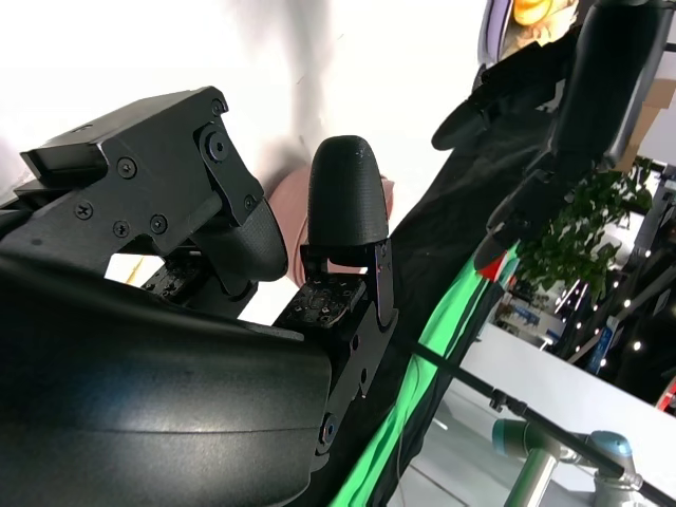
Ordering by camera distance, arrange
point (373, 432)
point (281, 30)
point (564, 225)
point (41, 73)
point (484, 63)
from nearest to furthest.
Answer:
point (41, 73), point (281, 30), point (484, 63), point (373, 432), point (564, 225)

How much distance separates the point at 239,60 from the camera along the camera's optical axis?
0.910 feet

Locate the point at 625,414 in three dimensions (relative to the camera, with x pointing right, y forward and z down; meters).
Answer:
(1.161, 1.676, 0.644)

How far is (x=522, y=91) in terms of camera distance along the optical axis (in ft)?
0.940

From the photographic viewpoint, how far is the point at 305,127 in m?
0.373

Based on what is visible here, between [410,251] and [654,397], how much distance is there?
16.629 feet

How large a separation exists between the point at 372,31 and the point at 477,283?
0.760 meters

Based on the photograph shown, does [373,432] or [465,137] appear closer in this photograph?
[465,137]

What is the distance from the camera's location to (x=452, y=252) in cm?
90.7

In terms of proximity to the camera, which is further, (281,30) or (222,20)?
(281,30)

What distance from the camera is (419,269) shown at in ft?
2.954

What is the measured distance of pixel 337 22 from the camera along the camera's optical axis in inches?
13.83

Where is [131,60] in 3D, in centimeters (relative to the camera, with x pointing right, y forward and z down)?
(-11.0, 21.7, -10.3)

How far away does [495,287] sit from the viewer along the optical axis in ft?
4.233

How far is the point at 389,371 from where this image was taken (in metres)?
0.923

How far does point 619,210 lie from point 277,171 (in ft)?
12.890

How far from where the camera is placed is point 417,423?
1.206 metres

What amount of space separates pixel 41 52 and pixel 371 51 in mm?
308

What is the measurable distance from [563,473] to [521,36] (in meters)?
1.516

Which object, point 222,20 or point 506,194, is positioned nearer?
point 222,20

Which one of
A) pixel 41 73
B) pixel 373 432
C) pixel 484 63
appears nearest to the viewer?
pixel 41 73

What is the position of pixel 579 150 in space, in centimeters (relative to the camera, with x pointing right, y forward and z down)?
(15.0, 25.9, -6.7)

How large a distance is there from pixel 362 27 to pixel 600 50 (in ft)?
0.719
